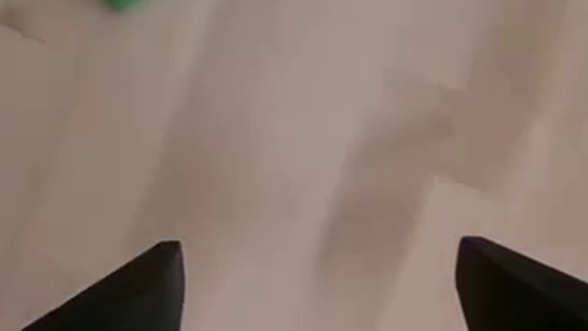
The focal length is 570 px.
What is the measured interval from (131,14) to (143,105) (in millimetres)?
45

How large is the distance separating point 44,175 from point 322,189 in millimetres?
140

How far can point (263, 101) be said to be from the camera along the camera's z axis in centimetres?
29.2

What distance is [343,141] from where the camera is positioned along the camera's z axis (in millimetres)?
302

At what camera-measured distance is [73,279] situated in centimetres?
27.0

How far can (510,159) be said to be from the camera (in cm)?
32.4

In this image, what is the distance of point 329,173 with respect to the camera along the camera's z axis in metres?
0.300

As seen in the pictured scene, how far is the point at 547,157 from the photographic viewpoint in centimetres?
32.9

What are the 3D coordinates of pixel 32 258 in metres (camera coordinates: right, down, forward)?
(-0.127, 0.045, 0.266)

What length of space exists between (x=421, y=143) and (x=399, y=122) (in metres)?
0.017

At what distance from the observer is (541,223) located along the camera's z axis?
32.8 cm

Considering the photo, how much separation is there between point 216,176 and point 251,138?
2.7 cm

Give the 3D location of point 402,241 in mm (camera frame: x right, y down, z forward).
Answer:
(58, 41, 309)

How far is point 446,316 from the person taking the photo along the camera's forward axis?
315mm

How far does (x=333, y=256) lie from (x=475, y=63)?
0.133 meters

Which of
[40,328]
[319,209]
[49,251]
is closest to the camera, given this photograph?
[40,328]

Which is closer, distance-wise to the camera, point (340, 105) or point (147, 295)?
point (147, 295)

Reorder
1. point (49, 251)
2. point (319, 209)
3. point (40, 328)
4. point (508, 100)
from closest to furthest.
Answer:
1. point (40, 328)
2. point (49, 251)
3. point (319, 209)
4. point (508, 100)

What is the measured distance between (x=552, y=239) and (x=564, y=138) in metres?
0.058

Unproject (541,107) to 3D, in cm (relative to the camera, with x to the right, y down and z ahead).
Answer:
(14.1, -3.3, 32.9)

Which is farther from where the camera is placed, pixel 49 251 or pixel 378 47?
pixel 378 47

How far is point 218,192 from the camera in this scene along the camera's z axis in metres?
0.287
